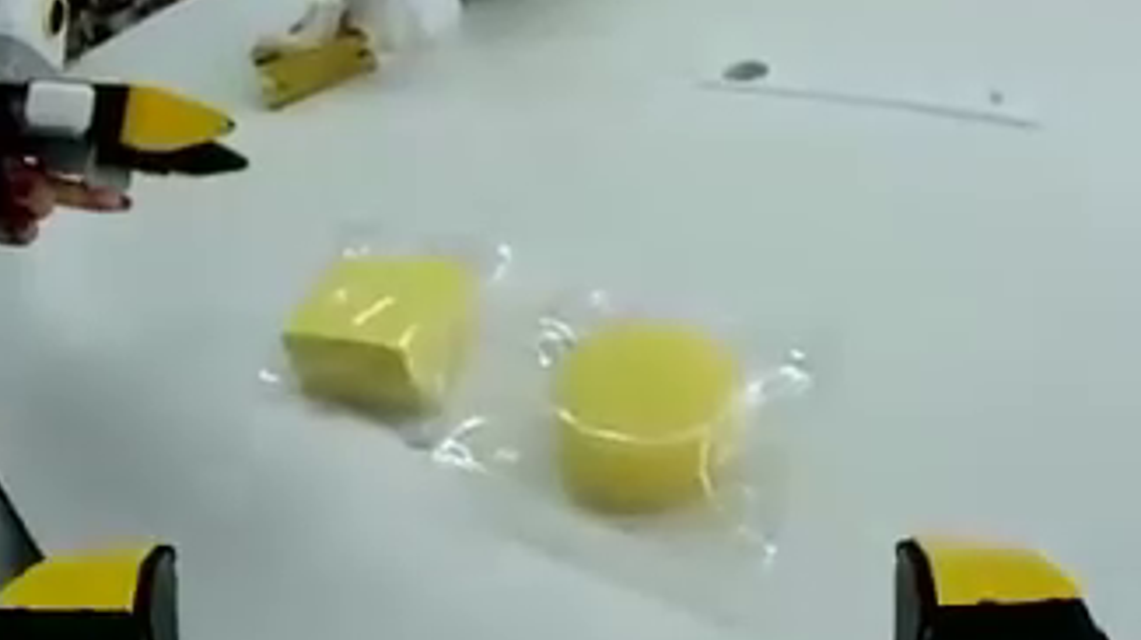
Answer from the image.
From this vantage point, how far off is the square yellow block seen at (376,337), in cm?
35.4 centimeters

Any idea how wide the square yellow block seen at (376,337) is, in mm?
99 millimeters

